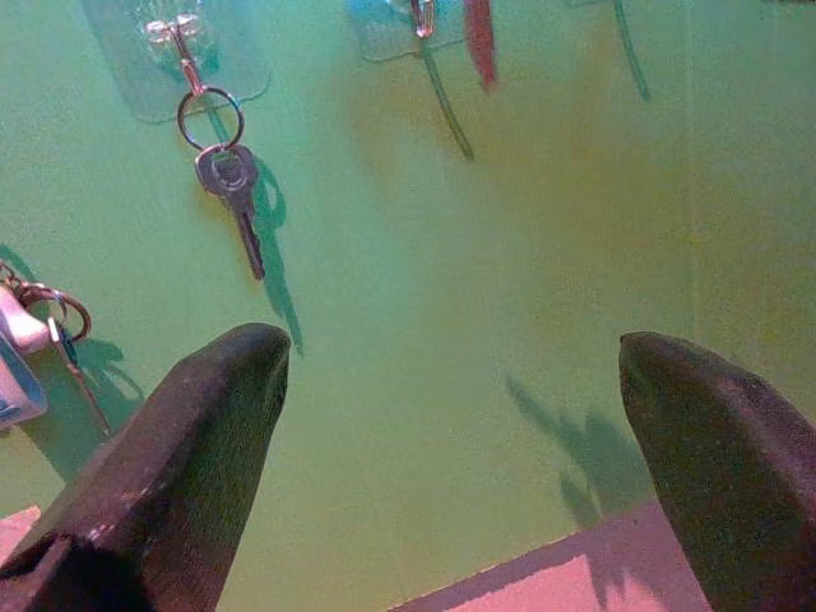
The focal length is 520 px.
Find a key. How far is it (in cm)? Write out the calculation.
Location: (227, 171)
Edge pixels: (218, 147), (265, 275)
Size in the image = √((265 - 218)² + (275 - 147)²) = 136 px
Real size ≈ 5.0 cm
Depth = focal length × real size / size in the image = 520 × 5.0 / 136 = 19.1 cm
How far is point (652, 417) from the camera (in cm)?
8.8
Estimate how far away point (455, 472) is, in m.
0.28
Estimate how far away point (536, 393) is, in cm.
27.3
